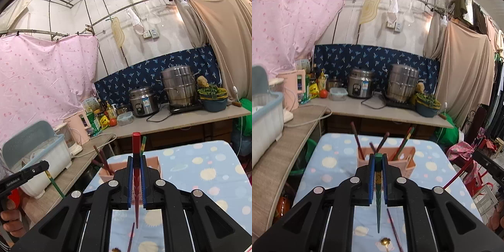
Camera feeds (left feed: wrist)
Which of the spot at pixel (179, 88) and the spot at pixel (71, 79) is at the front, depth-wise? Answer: The spot at pixel (179, 88).
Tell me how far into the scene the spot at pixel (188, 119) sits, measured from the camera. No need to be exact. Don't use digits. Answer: Seventy-four centimetres.
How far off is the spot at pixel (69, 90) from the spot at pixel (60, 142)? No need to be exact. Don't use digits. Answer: Sixty-nine centimetres.
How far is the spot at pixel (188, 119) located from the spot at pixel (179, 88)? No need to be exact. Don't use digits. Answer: Twenty-five centimetres.
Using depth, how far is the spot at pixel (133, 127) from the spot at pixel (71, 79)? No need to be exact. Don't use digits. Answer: Eighty-three centimetres.
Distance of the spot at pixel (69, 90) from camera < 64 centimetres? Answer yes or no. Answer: No.
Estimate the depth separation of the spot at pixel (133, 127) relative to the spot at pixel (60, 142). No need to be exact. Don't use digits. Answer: Thirty-seven centimetres.
